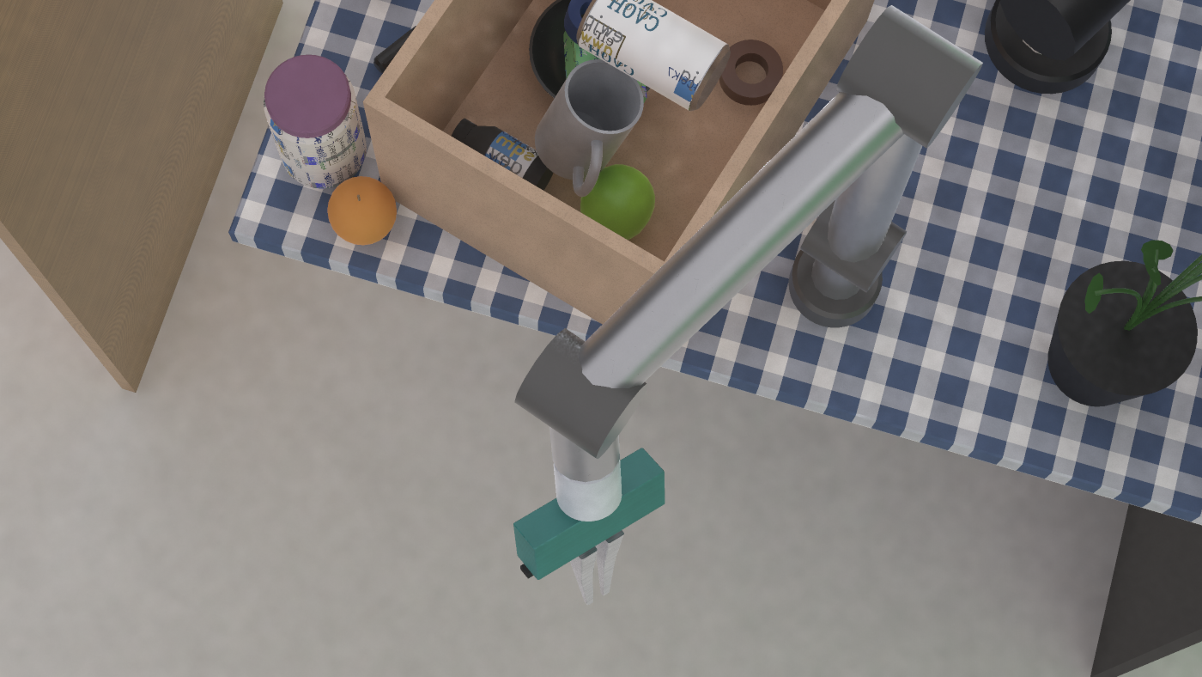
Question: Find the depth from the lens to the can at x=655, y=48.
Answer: 5.5 feet

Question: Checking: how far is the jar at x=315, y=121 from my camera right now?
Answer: 5.7 feet

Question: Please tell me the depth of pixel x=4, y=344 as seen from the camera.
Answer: 8.8 feet

